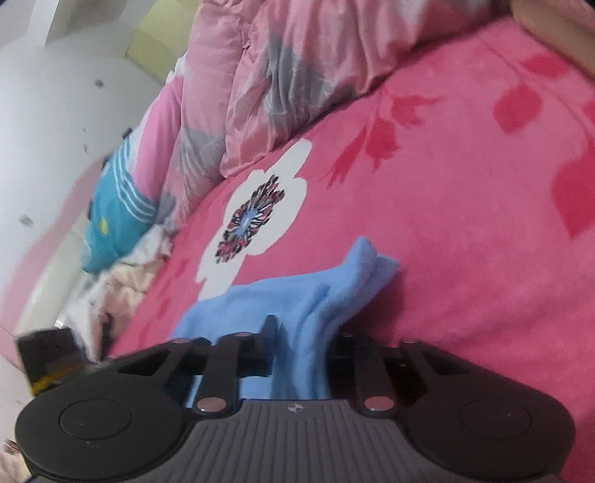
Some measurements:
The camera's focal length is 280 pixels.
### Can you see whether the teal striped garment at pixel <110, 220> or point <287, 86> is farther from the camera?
The teal striped garment at pixel <110, 220>.

